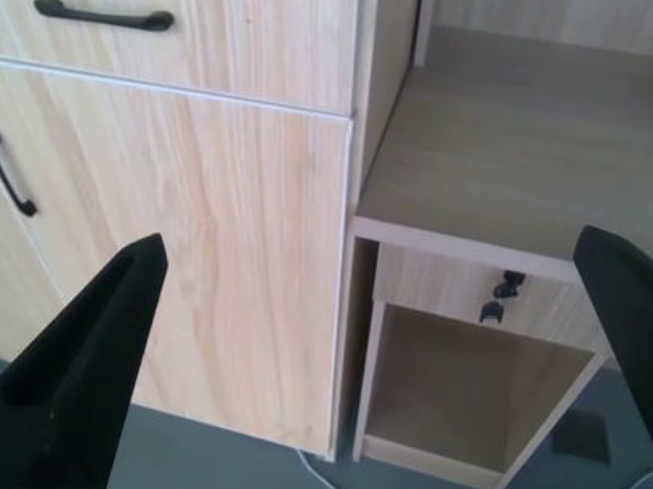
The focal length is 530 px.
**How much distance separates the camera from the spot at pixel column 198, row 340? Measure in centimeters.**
81.5 cm

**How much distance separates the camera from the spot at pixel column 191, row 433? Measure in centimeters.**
109.2 cm

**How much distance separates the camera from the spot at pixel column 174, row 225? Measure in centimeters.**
63.1 cm

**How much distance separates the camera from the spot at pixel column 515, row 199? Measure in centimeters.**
56.6 cm

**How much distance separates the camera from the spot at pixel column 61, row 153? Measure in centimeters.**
59.8 cm

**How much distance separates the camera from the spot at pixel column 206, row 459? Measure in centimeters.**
105.7 cm

